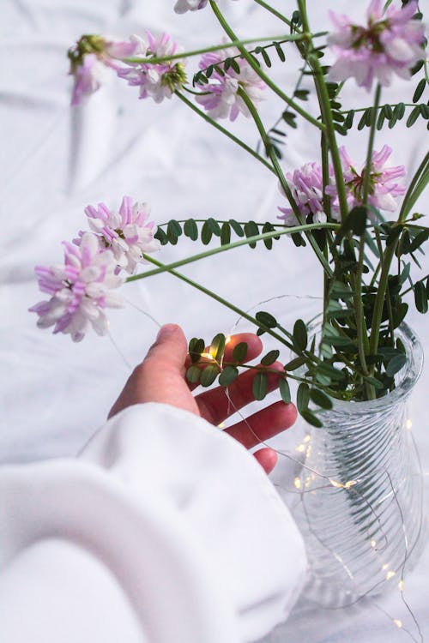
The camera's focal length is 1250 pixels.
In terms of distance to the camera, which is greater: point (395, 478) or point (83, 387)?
point (83, 387)
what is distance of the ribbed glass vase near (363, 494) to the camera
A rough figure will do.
808 millimetres
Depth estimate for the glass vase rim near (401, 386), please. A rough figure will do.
718 millimetres
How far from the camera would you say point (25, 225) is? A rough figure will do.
1053 millimetres
